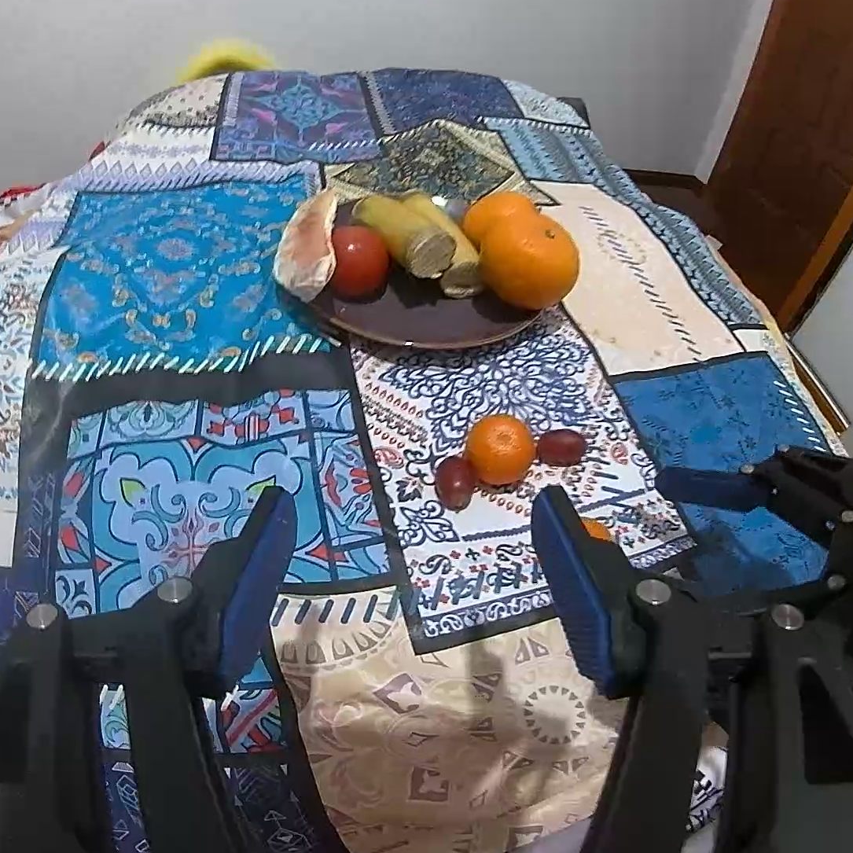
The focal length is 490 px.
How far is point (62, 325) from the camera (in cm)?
26.2
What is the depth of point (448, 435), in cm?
27.0
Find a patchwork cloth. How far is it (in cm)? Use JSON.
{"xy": [119, 381], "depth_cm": 26.0}
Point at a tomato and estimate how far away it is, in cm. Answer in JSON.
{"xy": [359, 275], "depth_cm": 31.4}
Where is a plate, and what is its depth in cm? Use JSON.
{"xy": [412, 314], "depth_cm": 33.1}
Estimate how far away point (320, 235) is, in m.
0.30
